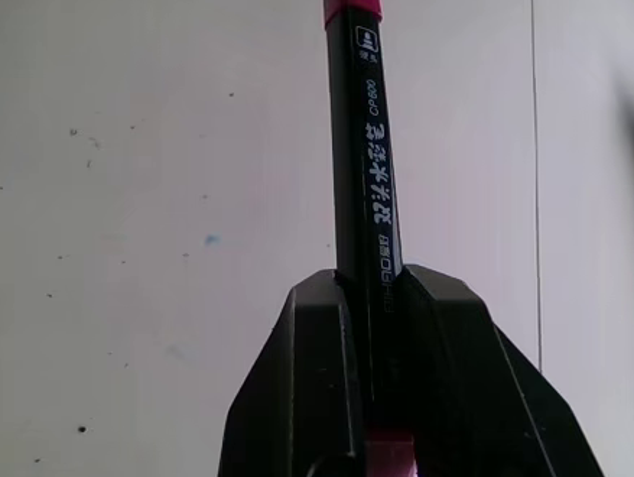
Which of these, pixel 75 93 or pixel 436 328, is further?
pixel 75 93

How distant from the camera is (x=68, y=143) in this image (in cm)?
14.8

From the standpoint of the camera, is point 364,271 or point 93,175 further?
point 93,175

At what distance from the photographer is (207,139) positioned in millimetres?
175

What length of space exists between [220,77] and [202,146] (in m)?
0.025

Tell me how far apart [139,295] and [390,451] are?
0.096 meters

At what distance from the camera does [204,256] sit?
16.9 centimetres

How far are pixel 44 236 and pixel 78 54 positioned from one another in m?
0.052

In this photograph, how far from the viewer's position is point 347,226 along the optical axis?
96 millimetres

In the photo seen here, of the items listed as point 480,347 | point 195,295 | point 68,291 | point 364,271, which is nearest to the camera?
point 480,347

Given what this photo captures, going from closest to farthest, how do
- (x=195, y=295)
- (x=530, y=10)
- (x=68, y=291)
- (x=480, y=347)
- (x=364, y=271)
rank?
(x=480, y=347) < (x=364, y=271) < (x=68, y=291) < (x=195, y=295) < (x=530, y=10)

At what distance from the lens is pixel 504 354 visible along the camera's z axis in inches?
2.73

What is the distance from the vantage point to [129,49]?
0.534 feet

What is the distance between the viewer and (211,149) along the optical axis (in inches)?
6.92

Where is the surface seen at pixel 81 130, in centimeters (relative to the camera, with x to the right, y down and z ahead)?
(-6.3, -2.9, 15.1)

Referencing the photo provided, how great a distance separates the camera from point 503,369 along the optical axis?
67 millimetres

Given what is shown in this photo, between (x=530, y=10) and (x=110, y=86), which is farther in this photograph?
(x=530, y=10)

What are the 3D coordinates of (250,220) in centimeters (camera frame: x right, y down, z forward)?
(-2.1, -0.6, 18.1)

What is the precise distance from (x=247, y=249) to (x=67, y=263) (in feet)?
0.182

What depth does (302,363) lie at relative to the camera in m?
0.067

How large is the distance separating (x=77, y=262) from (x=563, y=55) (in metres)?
0.306

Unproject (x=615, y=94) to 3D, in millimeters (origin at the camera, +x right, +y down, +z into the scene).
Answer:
(192, -92, 378)

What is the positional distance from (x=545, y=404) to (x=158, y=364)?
0.114 m
